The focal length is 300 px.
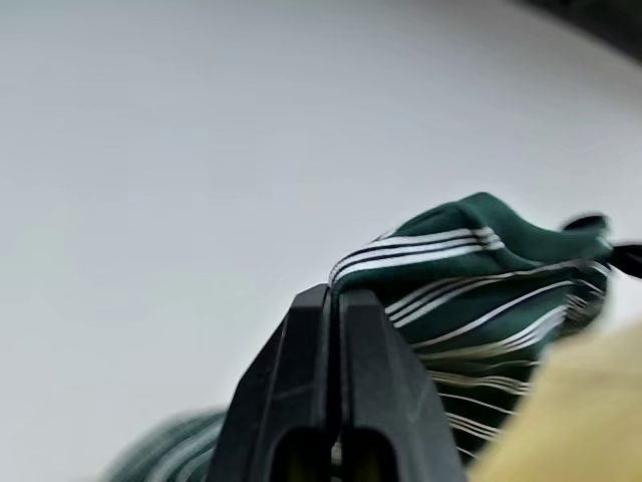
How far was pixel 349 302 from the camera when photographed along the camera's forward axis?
7.8 centimetres

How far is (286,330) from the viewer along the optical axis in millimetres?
69

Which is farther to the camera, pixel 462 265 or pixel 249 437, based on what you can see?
pixel 462 265

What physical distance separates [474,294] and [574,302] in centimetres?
6.6

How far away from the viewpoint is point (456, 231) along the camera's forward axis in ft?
0.348

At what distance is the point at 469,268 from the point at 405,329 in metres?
0.031

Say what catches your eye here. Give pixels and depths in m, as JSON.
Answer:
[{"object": "green T-shirt", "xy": [482, 260], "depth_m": 0.105}]

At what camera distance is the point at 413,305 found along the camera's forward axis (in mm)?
99

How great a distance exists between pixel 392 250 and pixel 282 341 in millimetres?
49

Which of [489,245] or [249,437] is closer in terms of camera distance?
[249,437]

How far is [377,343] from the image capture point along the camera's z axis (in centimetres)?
6.6

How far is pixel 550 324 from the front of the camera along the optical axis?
0.388 ft

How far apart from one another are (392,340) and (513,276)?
2.70 inches

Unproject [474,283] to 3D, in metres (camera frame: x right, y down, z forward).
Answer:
(0.051, 0.008, 0.105)

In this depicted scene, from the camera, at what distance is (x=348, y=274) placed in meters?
0.090

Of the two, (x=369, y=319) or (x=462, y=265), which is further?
(x=462, y=265)

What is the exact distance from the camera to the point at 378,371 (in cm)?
6.1

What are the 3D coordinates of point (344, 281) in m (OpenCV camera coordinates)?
(0.005, 0.006, 0.089)
